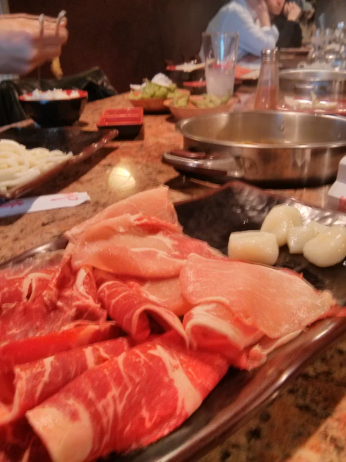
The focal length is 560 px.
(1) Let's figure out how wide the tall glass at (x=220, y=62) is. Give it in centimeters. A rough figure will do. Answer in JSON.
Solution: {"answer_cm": 7}
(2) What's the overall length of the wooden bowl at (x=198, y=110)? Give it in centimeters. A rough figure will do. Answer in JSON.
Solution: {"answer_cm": 14}
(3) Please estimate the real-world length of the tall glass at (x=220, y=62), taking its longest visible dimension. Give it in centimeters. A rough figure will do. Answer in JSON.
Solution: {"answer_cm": 15}
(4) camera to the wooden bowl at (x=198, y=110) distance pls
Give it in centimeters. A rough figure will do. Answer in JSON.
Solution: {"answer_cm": 113}
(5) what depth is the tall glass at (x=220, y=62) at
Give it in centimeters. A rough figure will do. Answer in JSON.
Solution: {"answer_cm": 130}
